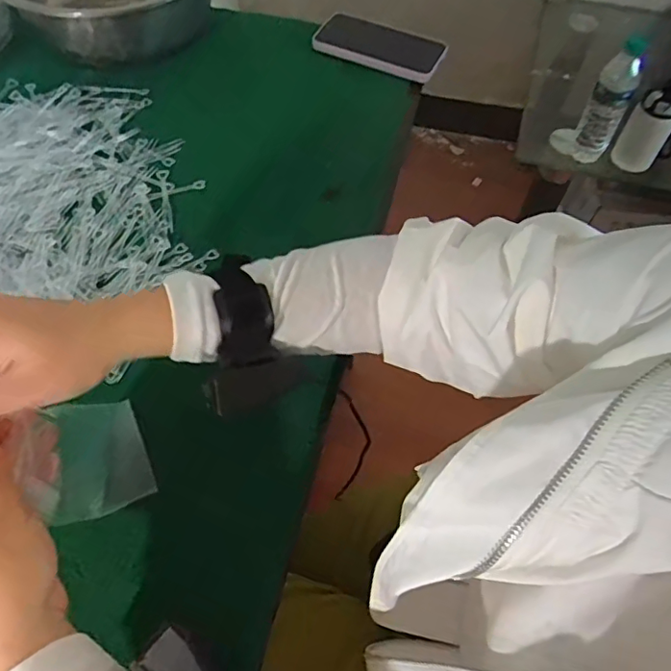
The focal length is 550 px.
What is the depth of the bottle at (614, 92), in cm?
100.5
